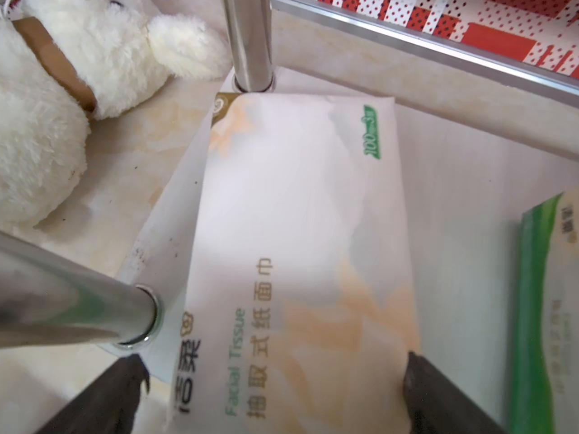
the end pack located at x=298, y=238 left/right of gripper: right
Tool tip up/down in camera frame to the end pack located at x=298, y=238: up
distance from camera to the end pack located at x=298, y=238: 11.5 cm
